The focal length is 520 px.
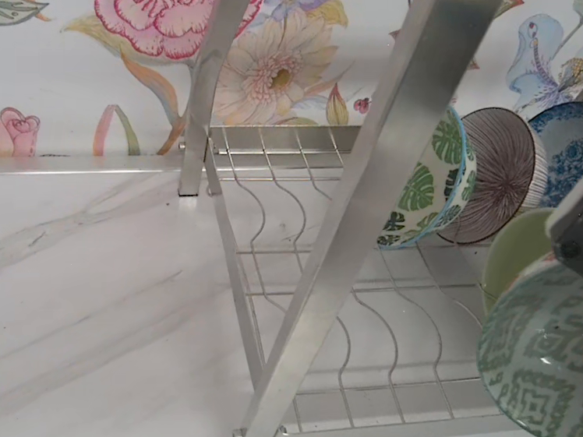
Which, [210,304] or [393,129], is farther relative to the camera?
[210,304]

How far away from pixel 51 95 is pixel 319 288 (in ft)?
1.324

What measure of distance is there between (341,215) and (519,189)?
32.3 cm

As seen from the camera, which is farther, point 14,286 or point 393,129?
point 14,286

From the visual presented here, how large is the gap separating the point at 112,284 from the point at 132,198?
0.102 m

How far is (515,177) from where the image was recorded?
0.486 m

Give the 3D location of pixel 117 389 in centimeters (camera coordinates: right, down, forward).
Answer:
(-13.4, 12.3, 37.6)

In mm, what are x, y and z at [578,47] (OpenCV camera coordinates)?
(308, -172, 692)

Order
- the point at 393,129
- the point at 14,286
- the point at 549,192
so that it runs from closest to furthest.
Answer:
the point at 393,129, the point at 14,286, the point at 549,192

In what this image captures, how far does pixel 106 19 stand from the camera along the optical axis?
18.82 inches

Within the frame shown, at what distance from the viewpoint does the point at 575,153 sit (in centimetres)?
57.4

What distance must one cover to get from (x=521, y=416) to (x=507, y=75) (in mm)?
467

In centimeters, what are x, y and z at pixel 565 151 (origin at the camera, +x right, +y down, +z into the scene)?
(25.2, -5.5, 58.0)

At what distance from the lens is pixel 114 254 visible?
45.8cm

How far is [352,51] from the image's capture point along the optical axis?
592 millimetres

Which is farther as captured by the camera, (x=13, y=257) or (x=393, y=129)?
(x=13, y=257)

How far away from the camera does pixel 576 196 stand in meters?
0.179

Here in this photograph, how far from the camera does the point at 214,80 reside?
43.5cm

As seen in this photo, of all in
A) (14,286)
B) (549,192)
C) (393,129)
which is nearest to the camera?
(393,129)

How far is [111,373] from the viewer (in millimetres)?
383

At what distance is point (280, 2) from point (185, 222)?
21.4 centimetres

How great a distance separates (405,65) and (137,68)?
1.362 ft

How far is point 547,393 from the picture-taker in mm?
313
